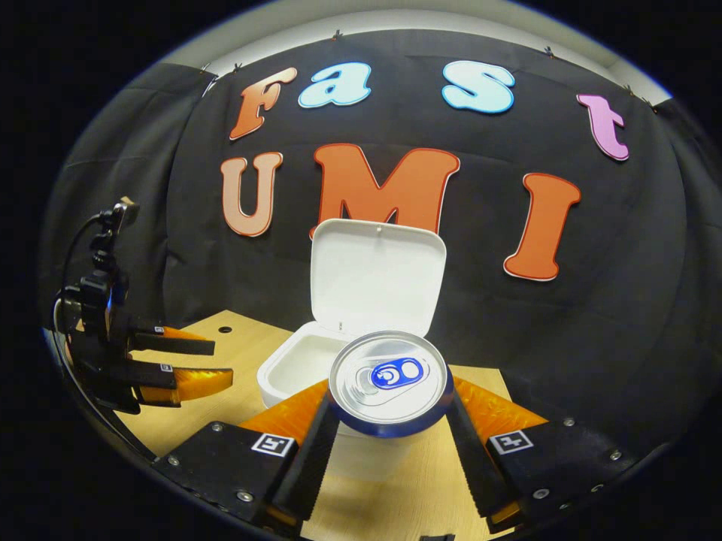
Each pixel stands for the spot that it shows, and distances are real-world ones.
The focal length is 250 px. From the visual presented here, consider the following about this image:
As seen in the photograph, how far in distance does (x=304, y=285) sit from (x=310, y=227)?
0.18 m

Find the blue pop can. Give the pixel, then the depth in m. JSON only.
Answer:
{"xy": [388, 383], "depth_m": 0.113}

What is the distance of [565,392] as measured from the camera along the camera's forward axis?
487 millimetres

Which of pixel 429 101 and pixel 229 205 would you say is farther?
pixel 229 205

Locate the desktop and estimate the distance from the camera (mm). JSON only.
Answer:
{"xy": [236, 349], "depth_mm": 644}

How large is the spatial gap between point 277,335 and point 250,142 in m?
0.70

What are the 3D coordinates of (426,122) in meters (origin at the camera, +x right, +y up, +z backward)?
(0.130, 0.370, -0.419)

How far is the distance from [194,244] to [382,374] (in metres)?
0.83

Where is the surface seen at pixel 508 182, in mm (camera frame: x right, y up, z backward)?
(307, 219, -409)

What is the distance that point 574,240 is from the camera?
0.39 metres

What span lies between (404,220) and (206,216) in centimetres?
65.3

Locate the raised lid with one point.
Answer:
[375, 274]

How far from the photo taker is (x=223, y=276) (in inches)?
29.55

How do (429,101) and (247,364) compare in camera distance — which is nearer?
(429,101)

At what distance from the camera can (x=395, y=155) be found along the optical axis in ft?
1.52

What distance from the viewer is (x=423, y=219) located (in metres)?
0.49

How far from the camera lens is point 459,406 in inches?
3.76

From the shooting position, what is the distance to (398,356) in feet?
0.41

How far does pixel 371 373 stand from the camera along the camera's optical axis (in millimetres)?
119

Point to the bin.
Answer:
[296,368]
